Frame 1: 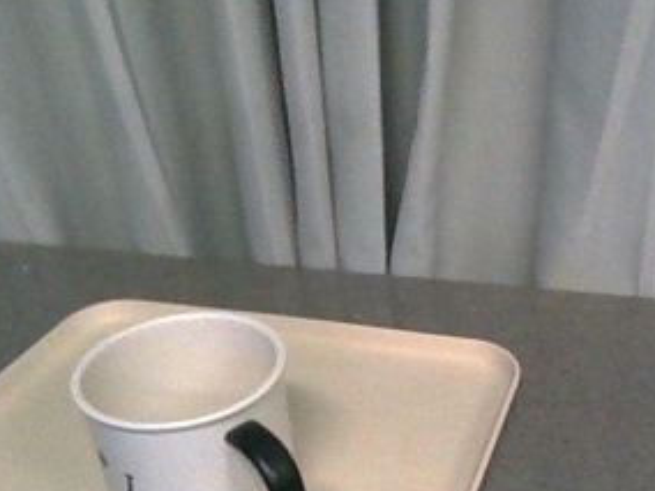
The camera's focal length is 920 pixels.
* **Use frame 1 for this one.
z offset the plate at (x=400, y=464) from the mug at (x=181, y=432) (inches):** 3.6
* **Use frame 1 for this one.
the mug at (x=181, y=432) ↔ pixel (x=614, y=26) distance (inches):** 13.6
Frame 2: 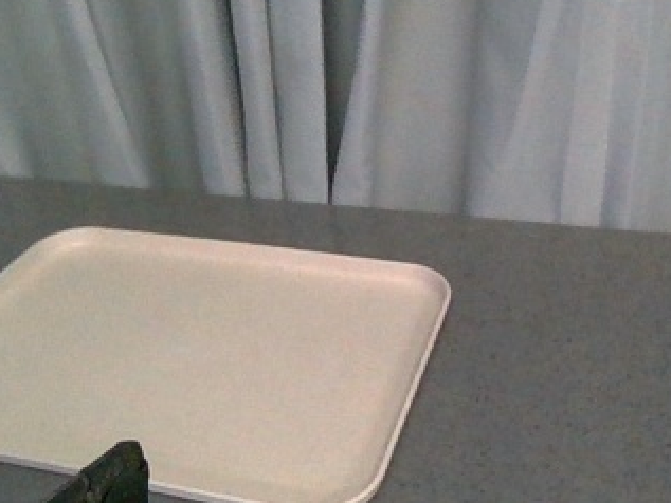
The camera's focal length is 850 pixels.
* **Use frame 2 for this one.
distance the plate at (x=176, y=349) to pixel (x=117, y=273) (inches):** 4.6
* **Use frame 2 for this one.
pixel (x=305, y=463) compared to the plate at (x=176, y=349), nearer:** pixel (x=305, y=463)
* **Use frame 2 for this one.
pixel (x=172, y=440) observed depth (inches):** 18.3
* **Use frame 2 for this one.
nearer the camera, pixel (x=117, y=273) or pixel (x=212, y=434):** pixel (x=212, y=434)
